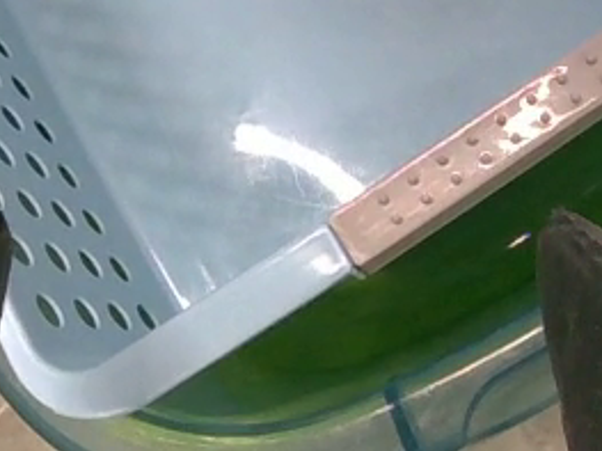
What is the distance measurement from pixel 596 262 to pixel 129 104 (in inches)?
7.39

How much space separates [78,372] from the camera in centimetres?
19.3

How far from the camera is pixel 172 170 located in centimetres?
27.7

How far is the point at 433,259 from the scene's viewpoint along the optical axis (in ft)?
0.965

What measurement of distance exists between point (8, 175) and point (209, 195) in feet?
0.206

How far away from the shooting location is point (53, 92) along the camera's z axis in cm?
28.7

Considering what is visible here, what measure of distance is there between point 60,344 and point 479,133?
0.092 meters

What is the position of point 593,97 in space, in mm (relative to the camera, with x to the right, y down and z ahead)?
(52, -23, 172)

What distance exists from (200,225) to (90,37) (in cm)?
6.8

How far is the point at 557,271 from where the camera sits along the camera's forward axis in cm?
13.9

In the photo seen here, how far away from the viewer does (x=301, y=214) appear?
10.61 inches

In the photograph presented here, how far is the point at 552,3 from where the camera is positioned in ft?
0.865

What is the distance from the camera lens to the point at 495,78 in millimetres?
265

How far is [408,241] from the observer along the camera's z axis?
0.595ft

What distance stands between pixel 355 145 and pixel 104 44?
82 mm

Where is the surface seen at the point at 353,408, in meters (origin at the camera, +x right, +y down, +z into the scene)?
(0.011, 0.036, 0.204)

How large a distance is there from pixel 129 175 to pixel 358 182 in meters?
0.065

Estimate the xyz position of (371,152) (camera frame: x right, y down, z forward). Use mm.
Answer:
(19, -20, 269)
